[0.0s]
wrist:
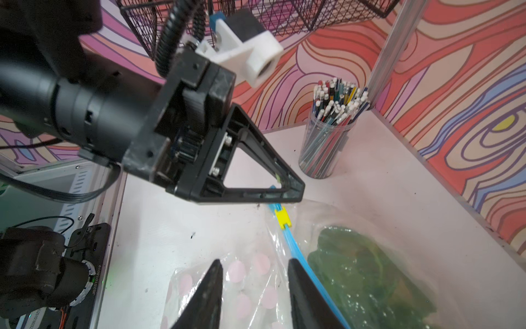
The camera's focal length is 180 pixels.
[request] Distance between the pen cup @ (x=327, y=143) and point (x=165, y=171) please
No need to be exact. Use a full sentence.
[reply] As the crow flies, the pen cup @ (x=327, y=143) to point (x=165, y=171) is 32 centimetres.
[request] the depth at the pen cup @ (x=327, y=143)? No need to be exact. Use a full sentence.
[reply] The depth at the pen cup @ (x=327, y=143) is 35 centimetres.
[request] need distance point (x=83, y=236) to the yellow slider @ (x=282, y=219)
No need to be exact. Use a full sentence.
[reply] The Euclidean distance from point (x=83, y=236) to the yellow slider @ (x=282, y=219) measures 42 centimetres.
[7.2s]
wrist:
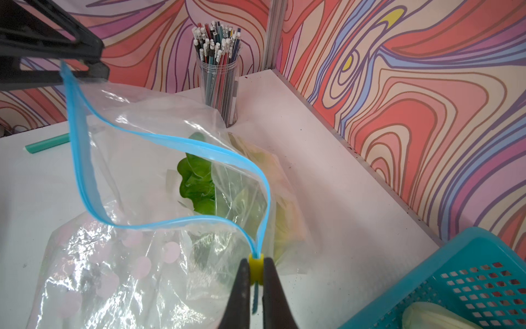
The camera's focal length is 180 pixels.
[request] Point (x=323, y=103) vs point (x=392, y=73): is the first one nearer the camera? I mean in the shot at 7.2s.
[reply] nope
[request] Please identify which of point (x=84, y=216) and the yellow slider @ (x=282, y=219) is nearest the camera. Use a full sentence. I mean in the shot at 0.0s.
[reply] From the camera's viewpoint, the closer of point (x=84, y=216) and the yellow slider @ (x=282, y=219) is the yellow slider @ (x=282, y=219).
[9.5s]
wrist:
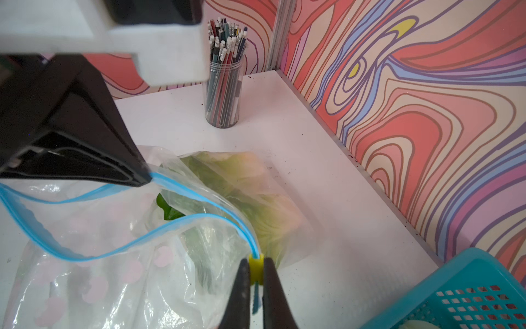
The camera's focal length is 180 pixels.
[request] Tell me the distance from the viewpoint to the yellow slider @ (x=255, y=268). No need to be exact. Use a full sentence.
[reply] The camera is separated from the yellow slider @ (x=255, y=268) by 9 centimetres.
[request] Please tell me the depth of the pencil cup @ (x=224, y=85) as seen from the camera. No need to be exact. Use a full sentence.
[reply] Looking through the camera, the pencil cup @ (x=224, y=85) is about 37 centimetres away.
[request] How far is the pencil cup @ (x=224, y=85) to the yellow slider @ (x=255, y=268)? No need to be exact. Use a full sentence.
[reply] Taking depth into account, the pencil cup @ (x=224, y=85) and the yellow slider @ (x=255, y=268) are 35 centimetres apart.
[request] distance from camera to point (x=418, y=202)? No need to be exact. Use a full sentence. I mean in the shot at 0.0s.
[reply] Relative to the camera, point (x=418, y=202) sits at a depth of 39 centimetres.
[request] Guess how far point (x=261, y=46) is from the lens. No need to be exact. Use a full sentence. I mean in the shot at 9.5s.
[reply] Measured from the camera, point (x=261, y=46) is 58 centimetres away.
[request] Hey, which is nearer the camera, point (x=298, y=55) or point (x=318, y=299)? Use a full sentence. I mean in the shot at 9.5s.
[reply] Between point (x=298, y=55) and point (x=318, y=299), the one closer to the camera is point (x=318, y=299).
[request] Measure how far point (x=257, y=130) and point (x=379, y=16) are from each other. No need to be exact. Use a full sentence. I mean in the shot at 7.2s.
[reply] The vector from point (x=257, y=130) to point (x=379, y=16) has a length of 32 centimetres.
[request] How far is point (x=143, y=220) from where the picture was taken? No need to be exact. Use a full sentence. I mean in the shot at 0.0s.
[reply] Along the camera's viewing axis, point (x=143, y=220) is 39 centimetres out.
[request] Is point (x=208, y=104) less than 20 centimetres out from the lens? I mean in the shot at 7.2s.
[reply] nope
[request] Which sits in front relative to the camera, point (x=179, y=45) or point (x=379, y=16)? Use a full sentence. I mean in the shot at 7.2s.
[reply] Between point (x=379, y=16) and point (x=179, y=45), the nearer to the camera turns out to be point (x=379, y=16).
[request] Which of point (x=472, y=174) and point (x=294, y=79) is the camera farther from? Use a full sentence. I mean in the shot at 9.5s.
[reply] Of point (x=472, y=174) and point (x=294, y=79), the more distant from the viewpoint is point (x=294, y=79).
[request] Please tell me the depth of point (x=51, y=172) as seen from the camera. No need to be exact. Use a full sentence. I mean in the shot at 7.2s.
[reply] The estimated depth of point (x=51, y=172) from the camera is 35 centimetres.
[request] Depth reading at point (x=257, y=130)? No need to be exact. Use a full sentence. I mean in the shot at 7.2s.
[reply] The distance from the camera to point (x=257, y=130) is 47 centimetres.
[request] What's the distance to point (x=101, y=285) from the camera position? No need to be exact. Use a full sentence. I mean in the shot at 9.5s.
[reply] The estimated depth of point (x=101, y=285) from the camera is 26 centimetres.
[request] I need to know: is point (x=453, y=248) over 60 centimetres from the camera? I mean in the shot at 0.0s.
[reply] nope
